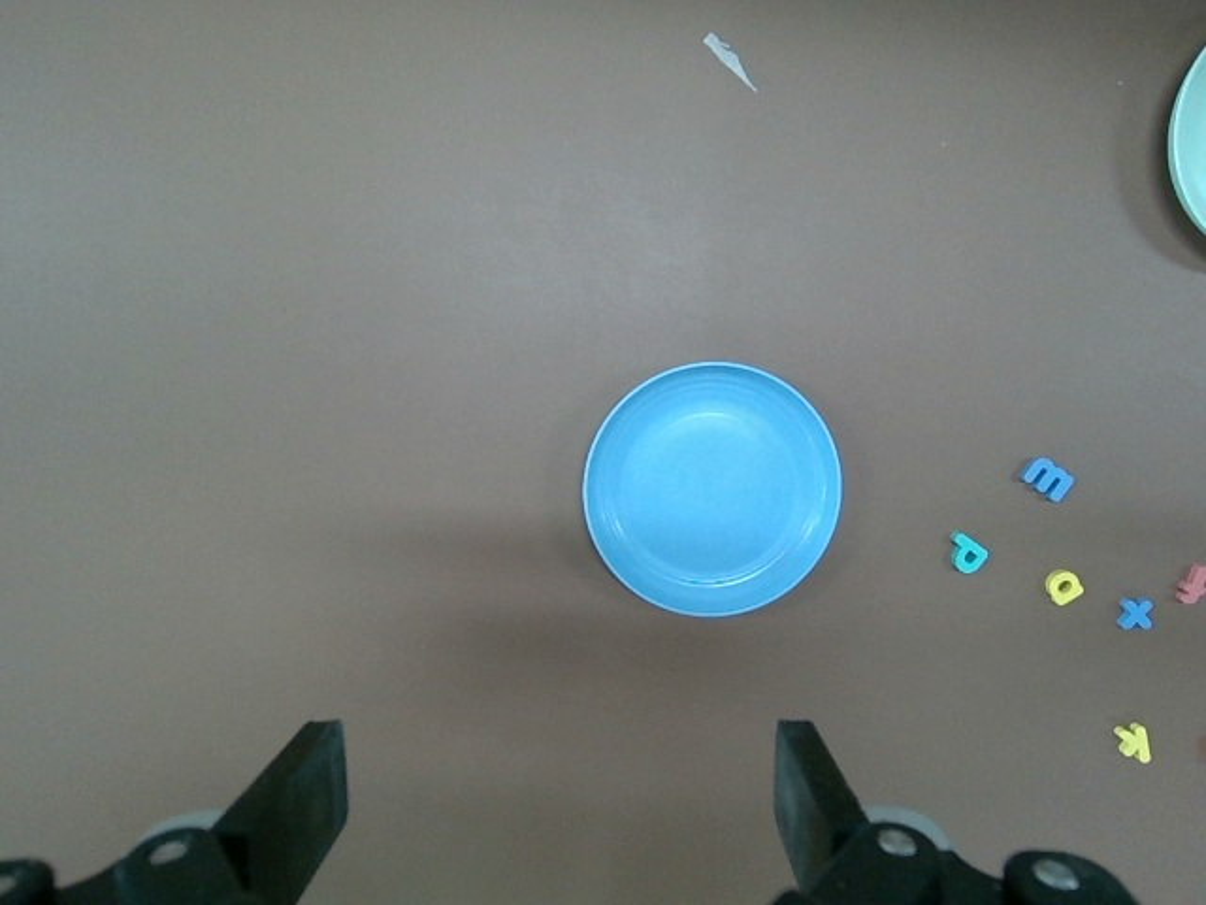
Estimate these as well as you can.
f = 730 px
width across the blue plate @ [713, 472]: 19.8 centimeters
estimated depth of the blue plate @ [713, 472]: 57.5 centimeters
